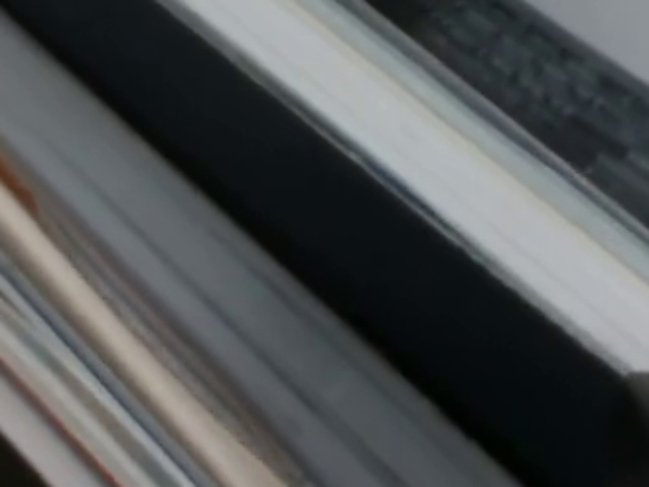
depth offset the point at (x=561, y=6) relative to the point at (x=628, y=418):
13.8 centimeters
the point at (x=470, y=79) camera depth:
26.9 centimeters
measured depth of the point at (x=557, y=52):
25.6 centimeters
